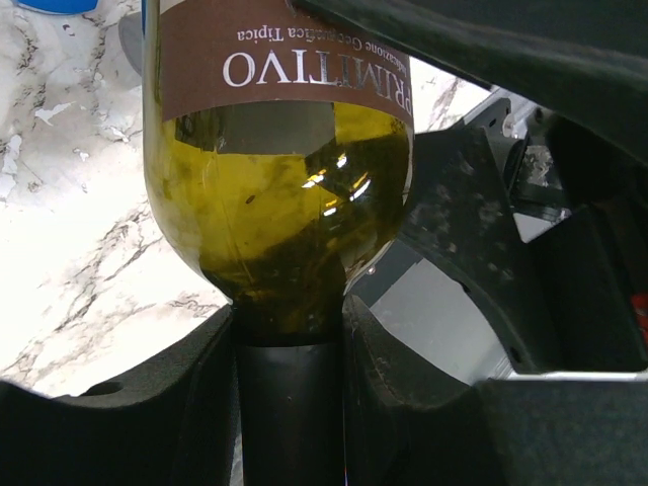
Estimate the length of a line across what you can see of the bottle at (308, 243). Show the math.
Actual span ≈ 5.5 cm
Edges: (170, 243), (389, 243)
Apparent span = 389 − 170 = 219 px
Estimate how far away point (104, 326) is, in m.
0.284
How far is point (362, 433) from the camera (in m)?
0.081
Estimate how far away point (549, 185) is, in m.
0.414
